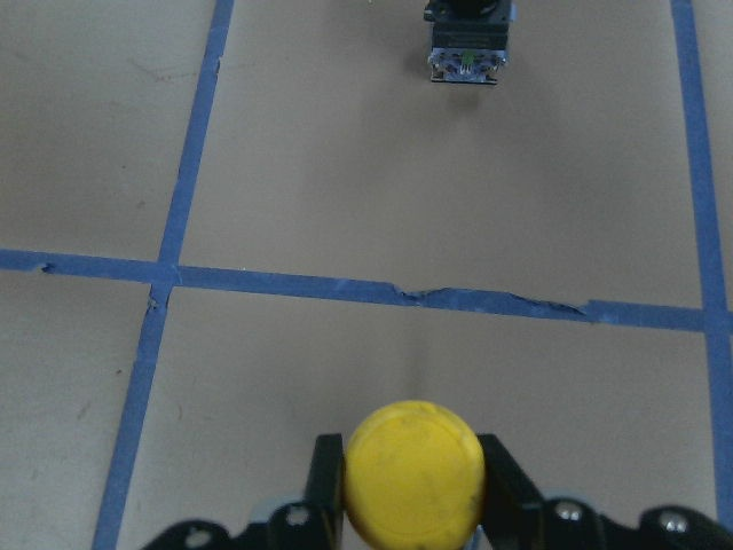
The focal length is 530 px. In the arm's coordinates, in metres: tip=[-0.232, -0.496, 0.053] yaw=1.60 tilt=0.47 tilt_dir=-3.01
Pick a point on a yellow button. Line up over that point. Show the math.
Yellow button: pixel (416, 472)
Where the gripper would land: (408, 468)
Gap right in the image ≈ 0.002 m
Gap up in the image ≈ -0.001 m
Image right, in the arm's axes = (cos(yaw), sin(yaw)) = (cos(1.60), sin(1.60)) = (-0.029, 1.000)
Image up, in the arm's axes = (-sin(yaw), cos(yaw)) = (-1.000, -0.029)
Move = gap right × image right + gap up × image up = 0.002 × (-0.029, 1.000) + (-0.001) × (-1.000, -0.029) = (0.001, 0.002) m
Target = tip + move = (-0.232, -0.496) + (0.001, 0.002) = (-0.231, -0.494) m
Length of the move = √(0.001² + 0.002²) = 0.002 m
Lined up before the move (within 0.02 m)? 0.002 < 0.02, so yes
